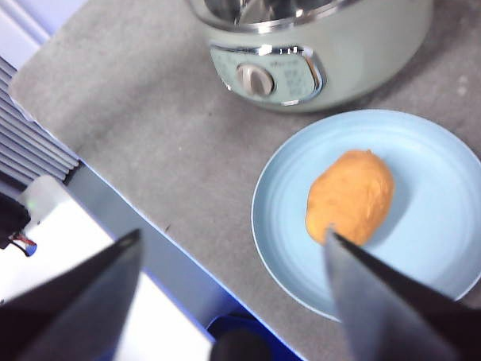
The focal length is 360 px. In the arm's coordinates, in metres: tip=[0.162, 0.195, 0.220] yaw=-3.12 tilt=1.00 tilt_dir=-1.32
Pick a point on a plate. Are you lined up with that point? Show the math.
Plate: at (441, 241)
Where the gripper would land if lowered straight down: (316, 334)
Gap right in the picture: about 0.111 m
Gap up in the picture: about 0.064 m
Picture right, in the arm's axes = (cos(yaw), sin(yaw)) = (cos(-3.12), sin(-3.12)) = (-1.000, -0.022)
Picture up, in the arm's axes = (-sin(yaw), cos(yaw)) = (0.022, -1.000)
Move = gap right * picture right + gap up * picture up = 0.111 * (-1.000, -0.022) + 0.064 * (0.022, -1.000) = (-0.110, -0.066) m
New position = tip + move = (0.162, 0.195) + (-0.110, -0.066) = (0.052, 0.129) m
Length of the move = sqrt((-0.110)^2 + (-0.066)^2) = 0.128 m
Lined up (within 0.02 m)? 0.128 >= 0.02, so no
